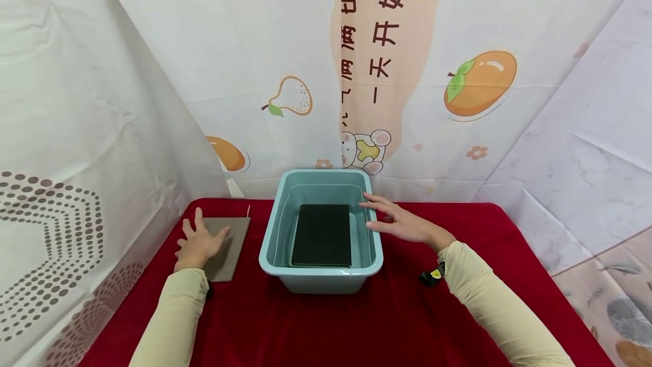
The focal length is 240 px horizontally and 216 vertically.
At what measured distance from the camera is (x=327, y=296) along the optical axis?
1.734 ft

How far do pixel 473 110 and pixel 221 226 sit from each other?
2.367 ft

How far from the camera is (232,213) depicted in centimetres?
71.8

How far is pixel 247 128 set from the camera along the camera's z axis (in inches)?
23.10

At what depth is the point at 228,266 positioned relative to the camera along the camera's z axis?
0.59 metres

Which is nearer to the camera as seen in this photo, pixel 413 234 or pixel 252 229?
pixel 413 234

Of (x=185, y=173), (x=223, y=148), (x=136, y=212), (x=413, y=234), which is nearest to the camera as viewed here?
(x=413, y=234)

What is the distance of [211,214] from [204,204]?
71 millimetres

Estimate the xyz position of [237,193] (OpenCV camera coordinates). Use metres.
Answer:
(-0.294, 0.033, 0.761)

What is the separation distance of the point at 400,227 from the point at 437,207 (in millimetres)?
378

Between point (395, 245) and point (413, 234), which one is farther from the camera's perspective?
point (395, 245)

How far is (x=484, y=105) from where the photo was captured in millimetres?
526

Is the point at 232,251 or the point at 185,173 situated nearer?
the point at 232,251

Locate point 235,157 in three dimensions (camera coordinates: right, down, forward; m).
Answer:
(-0.255, -0.081, 0.643)

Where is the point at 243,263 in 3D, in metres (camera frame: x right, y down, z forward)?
(-0.216, 0.223, 0.597)

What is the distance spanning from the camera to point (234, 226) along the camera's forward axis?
2.215 ft

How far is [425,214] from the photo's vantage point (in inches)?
29.52

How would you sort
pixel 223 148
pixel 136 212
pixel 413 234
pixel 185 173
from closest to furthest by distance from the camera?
pixel 413 234
pixel 136 212
pixel 223 148
pixel 185 173

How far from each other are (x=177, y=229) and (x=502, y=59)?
90.2 centimetres

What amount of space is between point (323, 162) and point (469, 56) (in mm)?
400

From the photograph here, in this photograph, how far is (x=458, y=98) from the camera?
0.52m

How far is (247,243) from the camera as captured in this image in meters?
0.65

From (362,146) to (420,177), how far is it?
0.676ft
